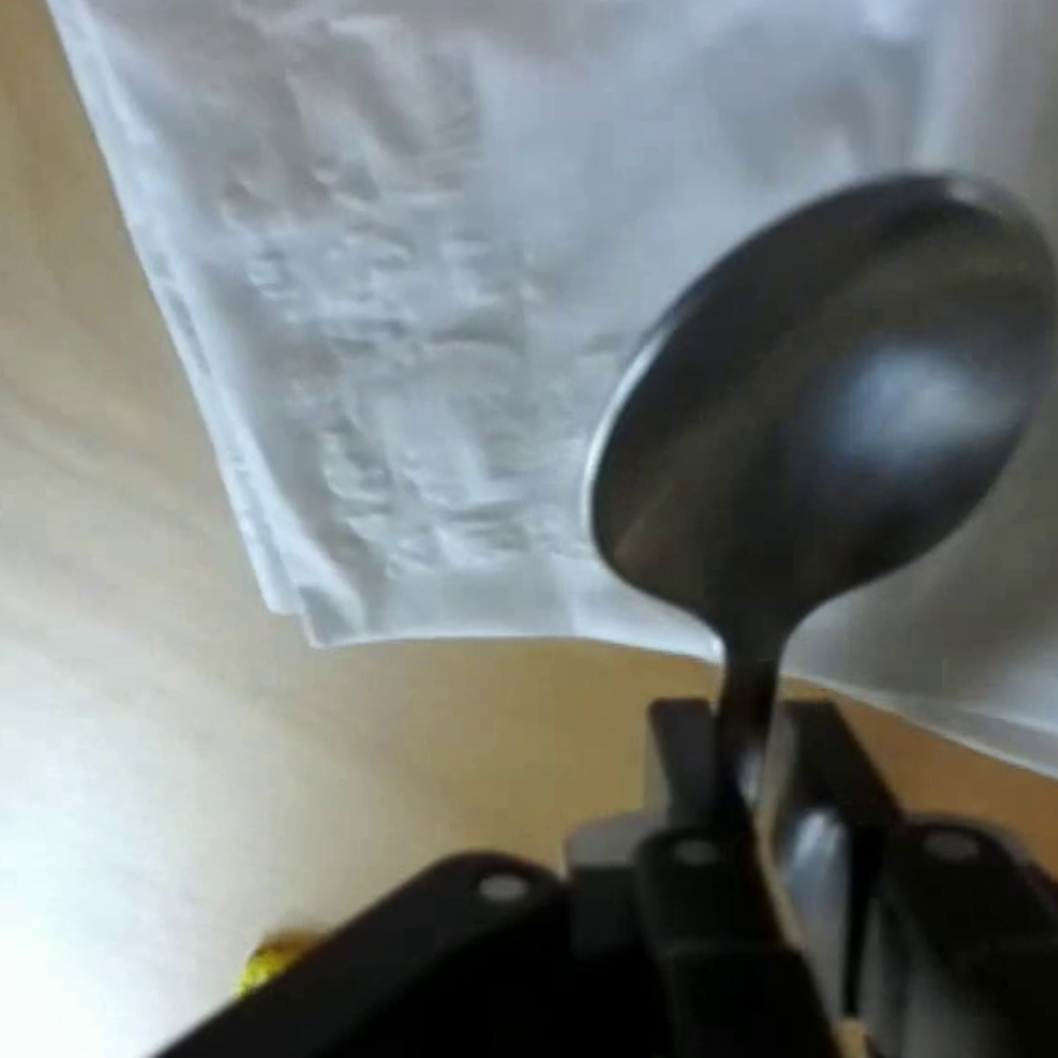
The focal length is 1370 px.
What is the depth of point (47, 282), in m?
0.187
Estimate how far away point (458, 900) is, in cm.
11.7
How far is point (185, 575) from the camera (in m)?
0.226
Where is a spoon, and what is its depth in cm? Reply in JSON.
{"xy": [838, 374], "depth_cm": 13.8}
